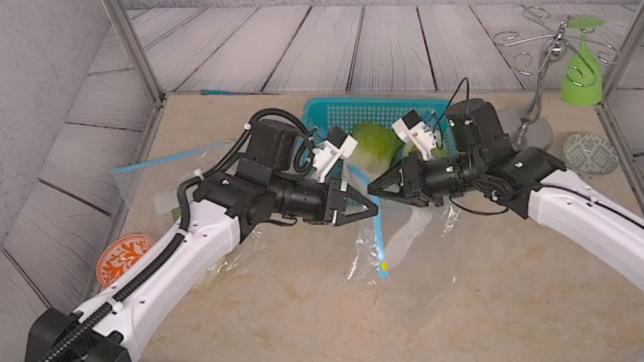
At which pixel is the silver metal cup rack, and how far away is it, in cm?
(545, 33), 93.1 cm
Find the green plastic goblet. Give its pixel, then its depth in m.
(583, 79), 0.867 m
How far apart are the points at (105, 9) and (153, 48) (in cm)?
14.9
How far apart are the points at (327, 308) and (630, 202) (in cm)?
69.6
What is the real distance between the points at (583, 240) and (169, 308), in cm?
45.1
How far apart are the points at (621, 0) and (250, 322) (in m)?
1.041
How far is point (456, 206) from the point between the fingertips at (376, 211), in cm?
12.3
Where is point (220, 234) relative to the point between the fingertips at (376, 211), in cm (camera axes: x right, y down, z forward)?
-18.5, -0.8, -19.6
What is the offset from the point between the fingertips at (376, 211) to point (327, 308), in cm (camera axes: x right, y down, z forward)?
-8.4, 20.9, 15.3
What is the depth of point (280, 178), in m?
0.664
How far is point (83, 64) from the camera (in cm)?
96.1
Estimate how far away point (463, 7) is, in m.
1.088
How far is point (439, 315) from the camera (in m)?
0.868
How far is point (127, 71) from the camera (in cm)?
115.2
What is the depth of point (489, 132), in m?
0.625
